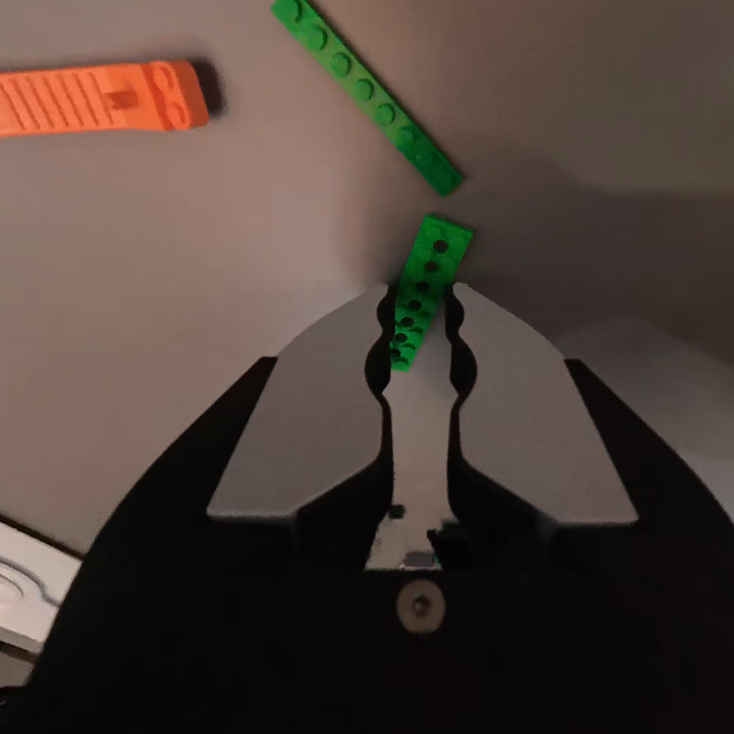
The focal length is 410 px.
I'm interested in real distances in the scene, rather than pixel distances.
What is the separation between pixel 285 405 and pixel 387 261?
2.86 inches

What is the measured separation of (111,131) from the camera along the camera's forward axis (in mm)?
126

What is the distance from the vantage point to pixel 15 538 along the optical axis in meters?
0.302

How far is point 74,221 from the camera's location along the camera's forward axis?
0.488 feet

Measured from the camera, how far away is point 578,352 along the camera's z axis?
0.493ft

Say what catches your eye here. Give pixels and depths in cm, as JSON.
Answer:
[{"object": "orange brick separator", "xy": [79, 98], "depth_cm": 11.5}]

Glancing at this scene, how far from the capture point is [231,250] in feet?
0.480

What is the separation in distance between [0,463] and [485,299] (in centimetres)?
27.7

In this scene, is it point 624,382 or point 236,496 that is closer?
point 236,496

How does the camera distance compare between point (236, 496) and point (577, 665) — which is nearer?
point (577, 665)

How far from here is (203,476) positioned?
0.075m

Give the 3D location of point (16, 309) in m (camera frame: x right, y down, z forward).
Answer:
(-0.136, -0.025, 0.180)

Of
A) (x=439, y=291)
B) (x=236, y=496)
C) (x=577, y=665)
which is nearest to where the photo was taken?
(x=577, y=665)

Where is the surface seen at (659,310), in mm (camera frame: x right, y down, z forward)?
(104, -21, 133)

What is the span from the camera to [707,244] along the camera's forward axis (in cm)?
11.5

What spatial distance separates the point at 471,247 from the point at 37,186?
143mm

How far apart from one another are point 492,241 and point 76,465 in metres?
0.243

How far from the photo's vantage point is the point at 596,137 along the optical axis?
10.2cm
